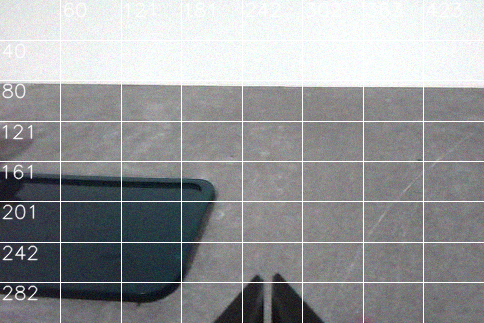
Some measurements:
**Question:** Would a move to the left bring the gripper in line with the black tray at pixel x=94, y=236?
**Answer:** yes

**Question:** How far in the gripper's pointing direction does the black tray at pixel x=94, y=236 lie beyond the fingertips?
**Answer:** 190 millimetres

